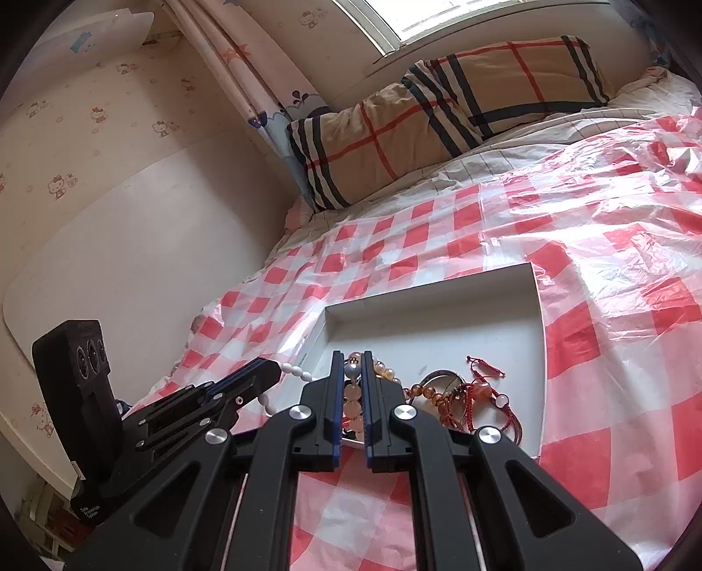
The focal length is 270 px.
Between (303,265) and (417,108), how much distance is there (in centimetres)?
60.0

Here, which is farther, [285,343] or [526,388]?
[285,343]

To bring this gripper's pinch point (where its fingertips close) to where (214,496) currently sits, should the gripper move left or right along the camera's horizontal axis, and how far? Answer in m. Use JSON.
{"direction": "left", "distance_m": 0.033}

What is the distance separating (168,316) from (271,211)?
67.5 centimetres

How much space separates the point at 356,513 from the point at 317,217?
0.960 metres

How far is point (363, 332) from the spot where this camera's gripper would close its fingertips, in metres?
0.232

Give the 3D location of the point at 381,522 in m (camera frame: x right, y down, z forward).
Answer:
(0.023, 0.179, 0.156)

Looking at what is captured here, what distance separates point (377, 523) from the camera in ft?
0.511

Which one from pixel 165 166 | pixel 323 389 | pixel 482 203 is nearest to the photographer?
pixel 323 389

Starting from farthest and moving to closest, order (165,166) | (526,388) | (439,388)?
(165,166)
(439,388)
(526,388)

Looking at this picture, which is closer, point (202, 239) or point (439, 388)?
point (439, 388)

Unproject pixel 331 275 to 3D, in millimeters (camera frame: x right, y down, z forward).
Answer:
(-50, -45, 639)

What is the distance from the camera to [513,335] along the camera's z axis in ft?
0.719

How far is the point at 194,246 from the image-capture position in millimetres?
870

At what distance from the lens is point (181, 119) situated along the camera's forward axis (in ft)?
2.808

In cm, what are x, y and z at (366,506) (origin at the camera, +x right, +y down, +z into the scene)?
(1.2, 17.6, 17.4)

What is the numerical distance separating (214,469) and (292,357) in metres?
0.374

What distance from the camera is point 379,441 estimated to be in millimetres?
68

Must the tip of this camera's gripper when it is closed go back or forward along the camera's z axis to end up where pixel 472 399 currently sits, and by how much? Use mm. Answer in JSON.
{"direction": "forward", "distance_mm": 65}

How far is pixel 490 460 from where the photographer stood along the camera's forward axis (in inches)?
2.02

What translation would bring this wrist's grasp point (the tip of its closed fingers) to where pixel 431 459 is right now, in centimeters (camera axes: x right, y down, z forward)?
(1.8, 0.4, -7.4)

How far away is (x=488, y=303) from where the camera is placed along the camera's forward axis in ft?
0.856

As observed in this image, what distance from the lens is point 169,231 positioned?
799mm

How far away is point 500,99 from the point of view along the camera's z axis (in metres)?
0.555

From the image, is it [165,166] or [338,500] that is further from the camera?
[165,166]

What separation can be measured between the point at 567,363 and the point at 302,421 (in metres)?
0.204

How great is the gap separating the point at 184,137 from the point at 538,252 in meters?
1.298
